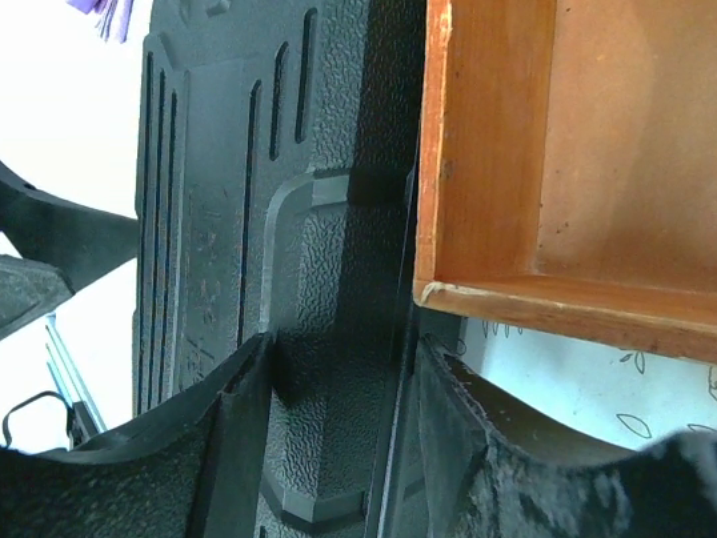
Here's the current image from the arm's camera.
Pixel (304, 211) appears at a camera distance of 5.0 inches.
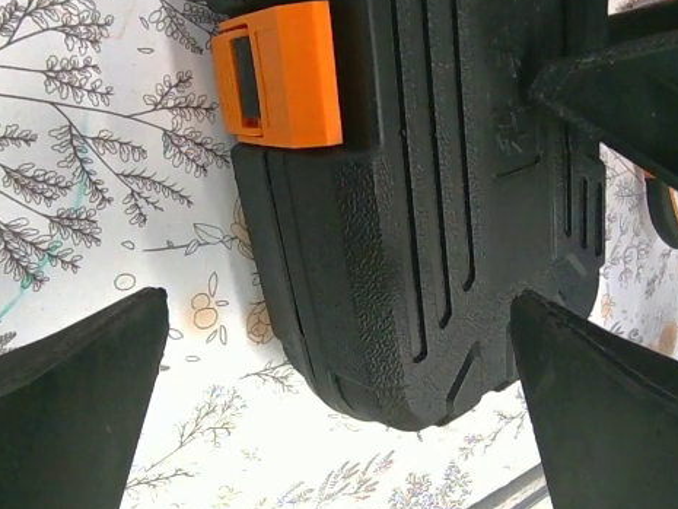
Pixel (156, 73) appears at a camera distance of 6.8 inches.
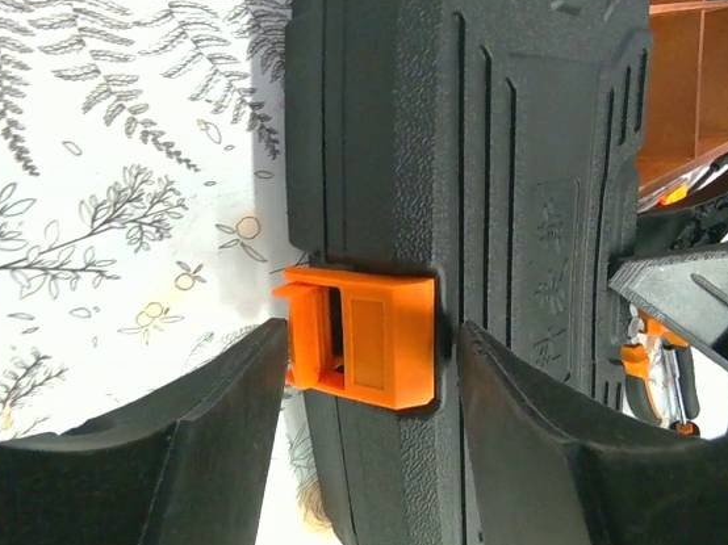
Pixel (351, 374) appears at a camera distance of 5.7 inches.
